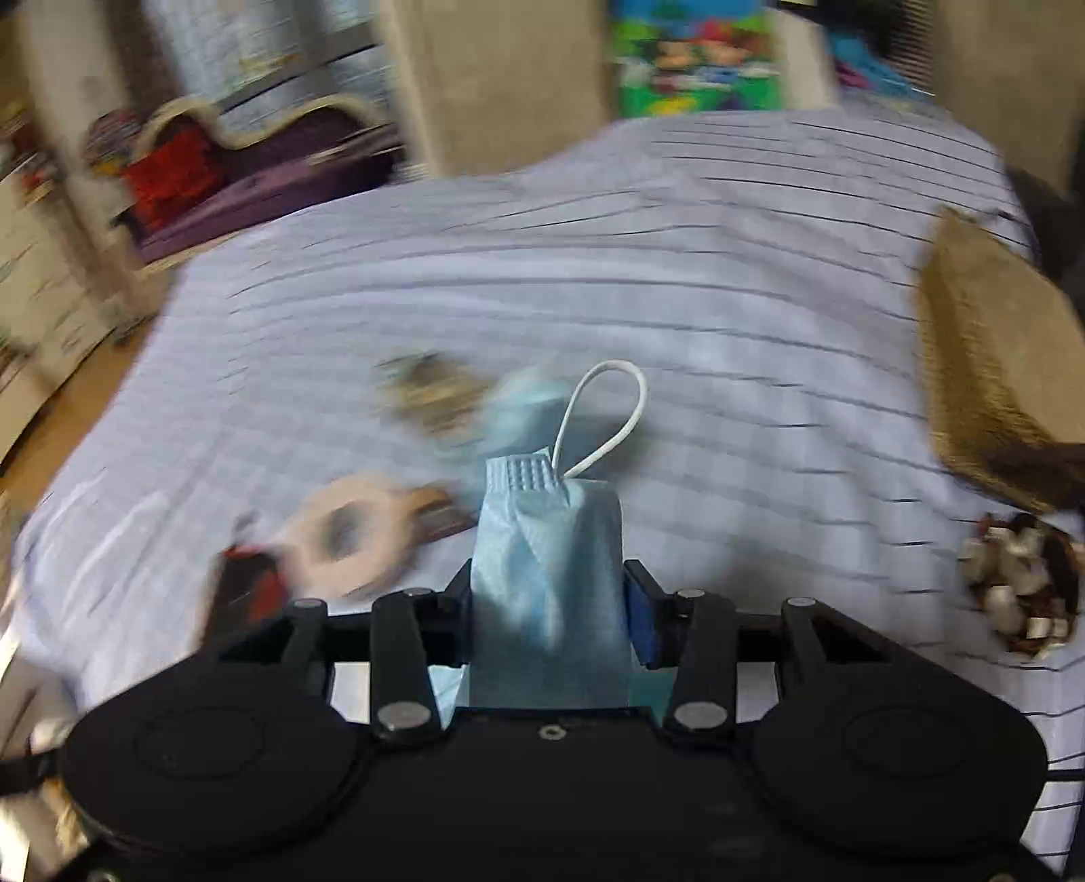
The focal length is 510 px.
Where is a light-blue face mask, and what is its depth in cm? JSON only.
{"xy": [551, 641], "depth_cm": 10.8}
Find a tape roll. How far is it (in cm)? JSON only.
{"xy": [348, 540], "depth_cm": 31.1}
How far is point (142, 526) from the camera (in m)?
0.38
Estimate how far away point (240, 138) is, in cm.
159.3
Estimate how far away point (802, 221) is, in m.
0.41
